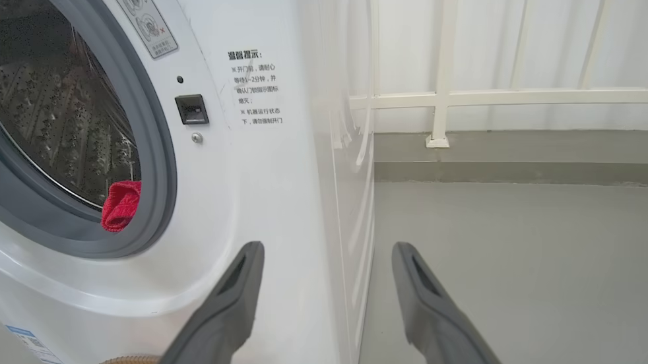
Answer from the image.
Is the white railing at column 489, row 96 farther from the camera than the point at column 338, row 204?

Yes

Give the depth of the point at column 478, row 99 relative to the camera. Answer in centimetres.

117.1 centimetres

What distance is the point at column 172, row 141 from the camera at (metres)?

0.292 metres

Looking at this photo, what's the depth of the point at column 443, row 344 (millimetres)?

68 millimetres

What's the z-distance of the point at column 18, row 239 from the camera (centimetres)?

41.4 centimetres

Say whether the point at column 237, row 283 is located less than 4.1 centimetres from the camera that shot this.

No

